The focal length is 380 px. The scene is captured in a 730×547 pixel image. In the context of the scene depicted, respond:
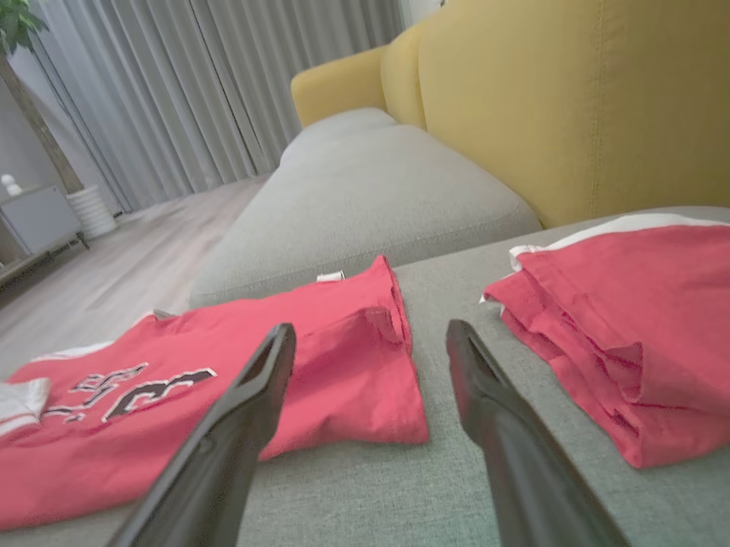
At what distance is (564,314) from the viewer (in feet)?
0.646

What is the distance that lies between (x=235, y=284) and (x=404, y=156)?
1.612ft

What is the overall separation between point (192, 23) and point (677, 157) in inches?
142.64

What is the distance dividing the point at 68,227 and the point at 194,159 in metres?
1.288

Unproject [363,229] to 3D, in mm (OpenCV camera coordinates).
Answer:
(-2, -64, 554)

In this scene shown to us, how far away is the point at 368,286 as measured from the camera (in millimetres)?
332

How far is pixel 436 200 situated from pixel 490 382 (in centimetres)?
51.2

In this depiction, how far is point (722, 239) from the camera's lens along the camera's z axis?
22.7 centimetres

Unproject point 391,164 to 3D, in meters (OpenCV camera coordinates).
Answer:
(0.056, -0.226, 0.799)

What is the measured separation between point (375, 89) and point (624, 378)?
2637 mm

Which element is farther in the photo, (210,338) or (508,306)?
(210,338)

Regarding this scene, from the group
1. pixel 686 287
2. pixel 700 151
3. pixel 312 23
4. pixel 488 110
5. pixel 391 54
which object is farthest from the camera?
pixel 312 23

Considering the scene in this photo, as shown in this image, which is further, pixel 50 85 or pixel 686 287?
pixel 50 85

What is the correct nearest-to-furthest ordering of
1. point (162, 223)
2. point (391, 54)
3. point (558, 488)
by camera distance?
1. point (558, 488)
2. point (391, 54)
3. point (162, 223)

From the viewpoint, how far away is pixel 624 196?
1.525ft

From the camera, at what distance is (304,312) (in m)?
0.319

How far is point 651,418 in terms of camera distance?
14.5 centimetres

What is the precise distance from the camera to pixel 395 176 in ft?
2.321

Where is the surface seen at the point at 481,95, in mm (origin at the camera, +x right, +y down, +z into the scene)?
(226, -345, 748)

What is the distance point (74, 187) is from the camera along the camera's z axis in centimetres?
285.0

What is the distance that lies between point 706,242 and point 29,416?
47.5 cm

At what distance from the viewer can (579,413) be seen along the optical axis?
0.559ft

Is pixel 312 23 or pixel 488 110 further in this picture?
pixel 312 23
